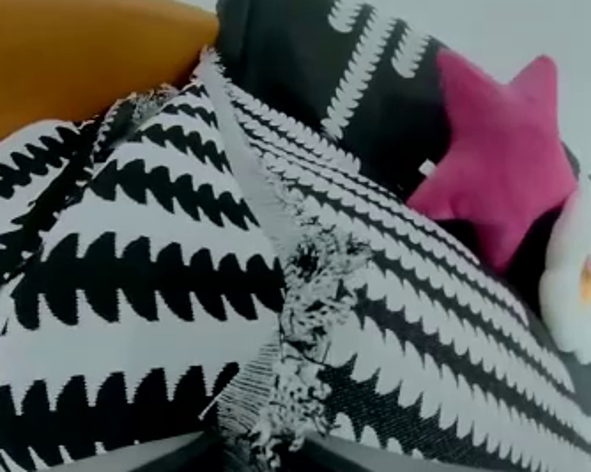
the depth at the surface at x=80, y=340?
approx. 0.083m
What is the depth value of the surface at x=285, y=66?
approx. 0.478m
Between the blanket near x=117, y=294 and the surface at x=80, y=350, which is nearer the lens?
the surface at x=80, y=350
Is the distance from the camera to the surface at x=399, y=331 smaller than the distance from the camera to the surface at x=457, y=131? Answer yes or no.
yes
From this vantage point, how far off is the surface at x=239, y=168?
approx. 0.240m
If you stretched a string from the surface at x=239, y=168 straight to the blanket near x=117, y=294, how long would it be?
approx. 0.165m
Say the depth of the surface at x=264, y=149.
approx. 0.345m
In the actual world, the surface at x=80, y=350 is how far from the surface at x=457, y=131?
approx. 0.513m
